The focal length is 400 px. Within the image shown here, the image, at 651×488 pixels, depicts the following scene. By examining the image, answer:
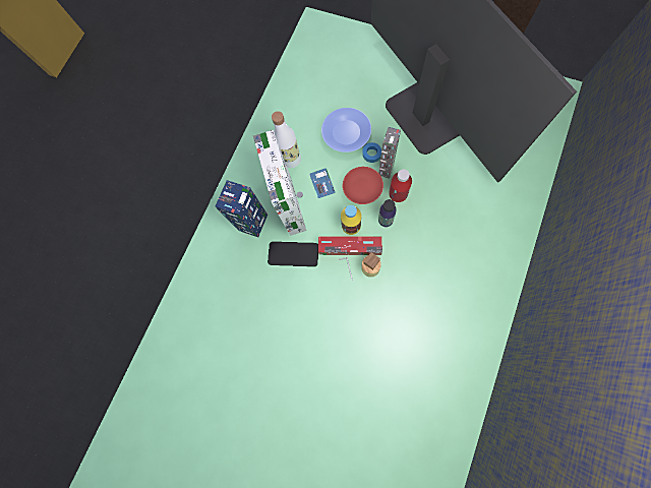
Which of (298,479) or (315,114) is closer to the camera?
(298,479)

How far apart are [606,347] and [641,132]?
1.395ft

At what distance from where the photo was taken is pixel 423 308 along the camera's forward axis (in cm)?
108.1

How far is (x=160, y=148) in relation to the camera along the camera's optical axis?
1980 mm

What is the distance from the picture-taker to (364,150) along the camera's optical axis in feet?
3.91

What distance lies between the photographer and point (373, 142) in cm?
119.7

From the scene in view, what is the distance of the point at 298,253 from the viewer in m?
1.14

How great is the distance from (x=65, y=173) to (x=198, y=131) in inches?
27.14

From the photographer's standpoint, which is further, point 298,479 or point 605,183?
point 298,479

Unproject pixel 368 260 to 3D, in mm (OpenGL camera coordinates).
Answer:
(112, -44, -1042)

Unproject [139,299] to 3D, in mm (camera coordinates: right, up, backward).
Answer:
(-829, -248, -1791)

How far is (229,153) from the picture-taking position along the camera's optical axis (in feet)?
6.38

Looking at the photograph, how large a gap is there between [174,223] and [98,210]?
0.39 meters

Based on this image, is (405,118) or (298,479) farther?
(405,118)

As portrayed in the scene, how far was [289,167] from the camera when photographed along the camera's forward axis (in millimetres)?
1212

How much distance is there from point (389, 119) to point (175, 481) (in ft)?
3.81

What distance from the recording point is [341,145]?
1.21m

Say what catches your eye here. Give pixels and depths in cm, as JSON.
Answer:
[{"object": "box", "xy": [389, 151], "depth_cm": 103.3}, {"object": "bowl", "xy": [362, 185], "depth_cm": 118.0}]
